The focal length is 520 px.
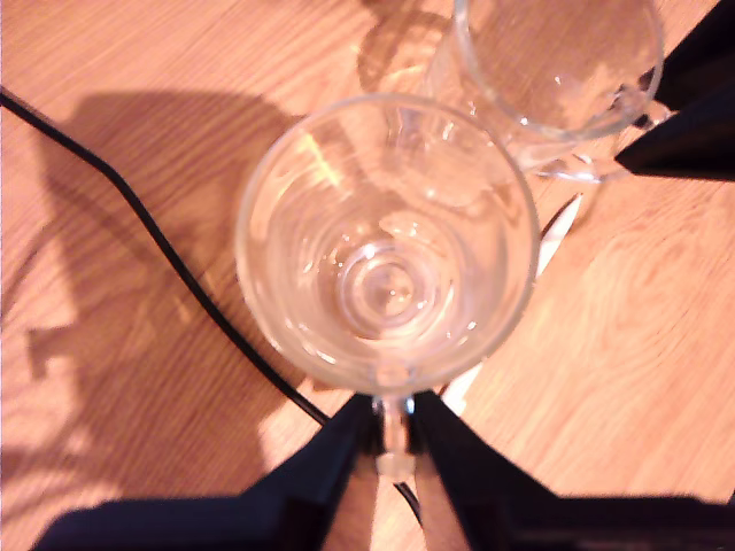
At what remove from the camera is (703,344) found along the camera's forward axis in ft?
0.89

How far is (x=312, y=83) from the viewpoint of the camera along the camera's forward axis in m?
0.25

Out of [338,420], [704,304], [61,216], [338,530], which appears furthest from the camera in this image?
[704,304]

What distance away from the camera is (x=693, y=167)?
0.15 metres

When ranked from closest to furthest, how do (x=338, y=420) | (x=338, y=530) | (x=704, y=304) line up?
(x=338, y=530) < (x=338, y=420) < (x=704, y=304)

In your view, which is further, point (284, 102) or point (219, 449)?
point (284, 102)

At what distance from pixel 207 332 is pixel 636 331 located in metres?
0.21

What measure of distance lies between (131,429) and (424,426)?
0.524ft

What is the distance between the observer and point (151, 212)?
0.741 feet

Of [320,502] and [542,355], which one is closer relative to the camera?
[320,502]

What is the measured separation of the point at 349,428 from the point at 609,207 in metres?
0.22

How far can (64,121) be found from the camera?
224 mm

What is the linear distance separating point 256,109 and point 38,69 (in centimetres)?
9.3

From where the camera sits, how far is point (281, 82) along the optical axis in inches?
9.61

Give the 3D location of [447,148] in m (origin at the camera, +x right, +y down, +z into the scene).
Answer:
(0.015, -0.031, 0.115)

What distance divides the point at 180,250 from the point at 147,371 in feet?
0.17

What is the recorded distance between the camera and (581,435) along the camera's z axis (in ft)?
0.83

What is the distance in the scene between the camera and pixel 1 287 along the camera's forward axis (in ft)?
0.69

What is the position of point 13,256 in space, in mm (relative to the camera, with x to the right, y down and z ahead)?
(-150, -12, 214)

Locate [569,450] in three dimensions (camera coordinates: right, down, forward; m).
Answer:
(0.090, 0.079, 0.250)

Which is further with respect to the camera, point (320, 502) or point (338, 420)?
point (338, 420)

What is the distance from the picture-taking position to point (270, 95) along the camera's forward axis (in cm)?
24.2

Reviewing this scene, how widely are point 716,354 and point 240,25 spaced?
0.29 metres
